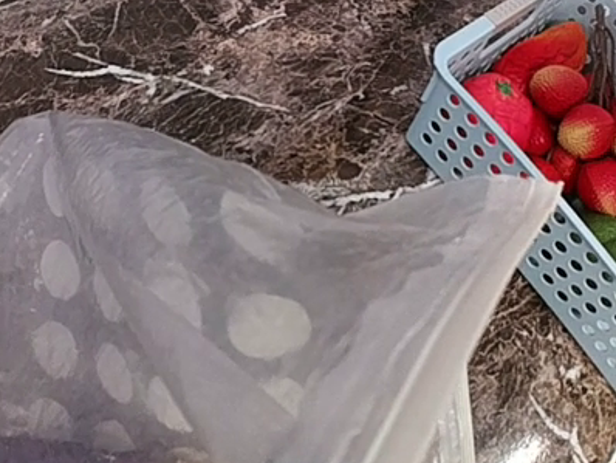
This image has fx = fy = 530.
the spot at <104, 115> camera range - 32 centimeters.
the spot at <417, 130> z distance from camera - 34 centimeters.
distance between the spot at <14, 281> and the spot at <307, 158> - 19 centimeters.
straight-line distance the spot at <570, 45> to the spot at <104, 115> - 34 centimeters.
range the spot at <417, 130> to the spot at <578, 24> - 19 centimeters.
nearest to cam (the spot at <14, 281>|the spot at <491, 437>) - The spot at <14, 281>.
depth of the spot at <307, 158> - 34 centimeters.
